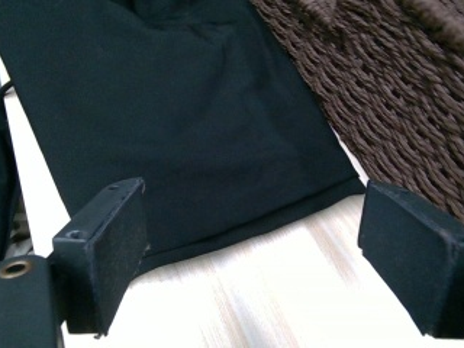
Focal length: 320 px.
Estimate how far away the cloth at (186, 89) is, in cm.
24.7
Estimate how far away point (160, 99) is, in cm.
22.6
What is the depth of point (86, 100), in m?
0.224
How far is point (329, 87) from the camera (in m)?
0.243
